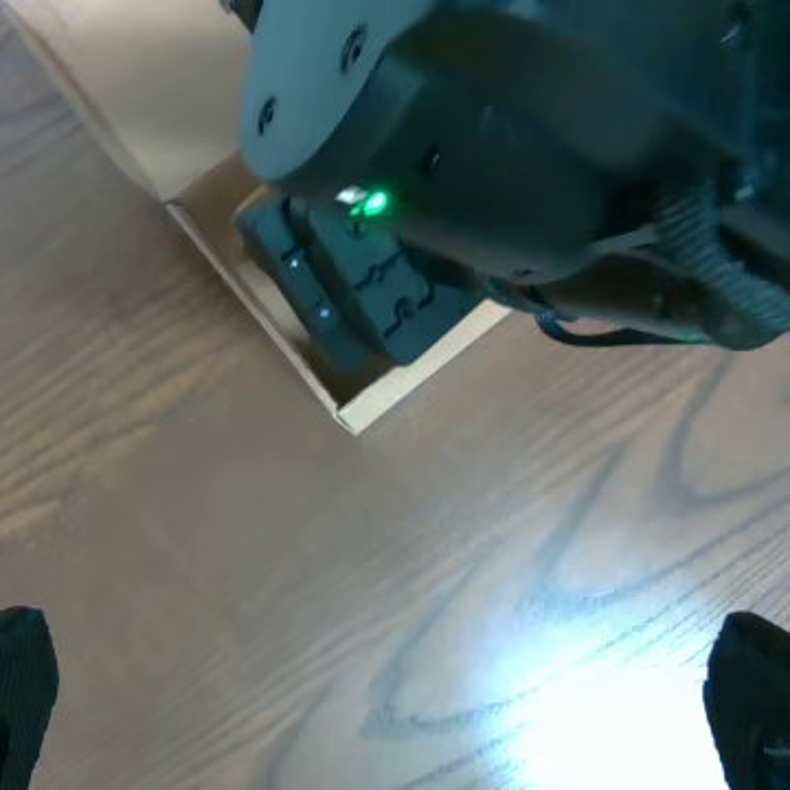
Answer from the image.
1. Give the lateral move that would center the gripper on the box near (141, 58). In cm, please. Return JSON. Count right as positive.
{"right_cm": -12.0}
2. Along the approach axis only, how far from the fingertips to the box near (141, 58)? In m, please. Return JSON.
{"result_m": 0.334}
